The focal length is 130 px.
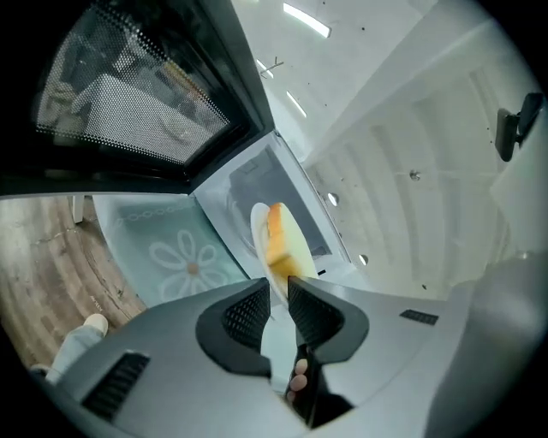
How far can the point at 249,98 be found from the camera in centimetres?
12.9

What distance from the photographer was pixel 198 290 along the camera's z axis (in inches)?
7.08

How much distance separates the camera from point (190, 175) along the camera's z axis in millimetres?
218

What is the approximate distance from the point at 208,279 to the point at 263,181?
0.225 meters

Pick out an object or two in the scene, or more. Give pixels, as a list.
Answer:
- plate (256, 227)

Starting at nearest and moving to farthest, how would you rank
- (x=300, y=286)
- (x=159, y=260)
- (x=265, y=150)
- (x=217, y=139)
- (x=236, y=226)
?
1. (x=300, y=286)
2. (x=159, y=260)
3. (x=217, y=139)
4. (x=265, y=150)
5. (x=236, y=226)

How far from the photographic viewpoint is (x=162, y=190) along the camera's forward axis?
18.5cm

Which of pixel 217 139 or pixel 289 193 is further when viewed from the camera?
pixel 289 193

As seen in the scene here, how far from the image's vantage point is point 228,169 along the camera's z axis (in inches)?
10.39

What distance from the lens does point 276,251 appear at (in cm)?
11.8

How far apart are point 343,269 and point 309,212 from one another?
15.4 centimetres

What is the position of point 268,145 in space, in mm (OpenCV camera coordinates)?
(-13, -140, 242)

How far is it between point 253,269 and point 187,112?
0.319m

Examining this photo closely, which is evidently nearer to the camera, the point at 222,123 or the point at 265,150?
the point at 222,123

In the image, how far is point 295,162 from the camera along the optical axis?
240 mm

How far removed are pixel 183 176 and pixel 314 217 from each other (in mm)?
269

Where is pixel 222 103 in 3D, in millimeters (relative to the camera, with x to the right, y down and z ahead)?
(-66, -139, 125)

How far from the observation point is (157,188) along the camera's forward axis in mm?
173
